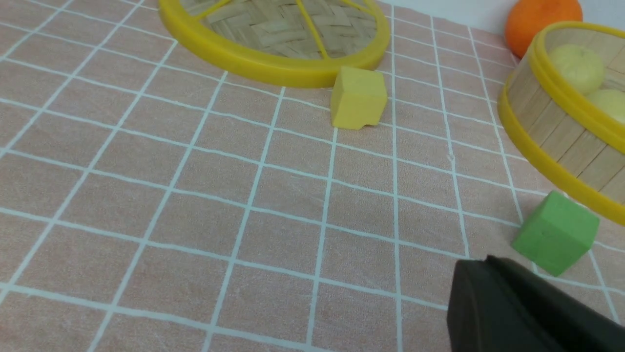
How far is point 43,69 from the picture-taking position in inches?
12.05

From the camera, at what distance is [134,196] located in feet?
0.831

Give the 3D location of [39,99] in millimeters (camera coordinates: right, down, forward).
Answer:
(-178, -53, 286)

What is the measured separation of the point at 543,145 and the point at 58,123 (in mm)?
356

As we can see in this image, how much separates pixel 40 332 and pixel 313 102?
242 mm

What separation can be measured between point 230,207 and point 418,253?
0.120 meters

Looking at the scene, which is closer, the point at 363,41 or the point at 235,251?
the point at 235,251

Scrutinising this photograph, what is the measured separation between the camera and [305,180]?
29.7 centimetres

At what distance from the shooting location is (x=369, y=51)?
400mm

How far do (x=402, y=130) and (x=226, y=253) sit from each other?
7.45 inches

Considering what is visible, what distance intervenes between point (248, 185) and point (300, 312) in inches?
3.55

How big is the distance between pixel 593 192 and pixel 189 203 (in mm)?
302

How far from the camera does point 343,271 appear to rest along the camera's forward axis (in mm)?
254

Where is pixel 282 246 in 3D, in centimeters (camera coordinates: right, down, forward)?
(-1.9, 3.8, 25.5)

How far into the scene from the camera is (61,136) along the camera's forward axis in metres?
0.270

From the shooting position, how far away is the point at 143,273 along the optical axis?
22.3 cm

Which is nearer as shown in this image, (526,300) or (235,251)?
(526,300)

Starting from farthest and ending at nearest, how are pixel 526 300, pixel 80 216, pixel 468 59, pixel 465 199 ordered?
pixel 468 59 > pixel 465 199 > pixel 80 216 > pixel 526 300

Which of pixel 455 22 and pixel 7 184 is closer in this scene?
pixel 7 184

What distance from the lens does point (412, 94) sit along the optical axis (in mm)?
403

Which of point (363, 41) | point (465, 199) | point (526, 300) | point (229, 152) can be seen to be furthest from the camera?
point (363, 41)

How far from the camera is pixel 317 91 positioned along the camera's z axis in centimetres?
37.1

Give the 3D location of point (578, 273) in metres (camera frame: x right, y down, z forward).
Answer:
(0.178, 0.062, 0.299)
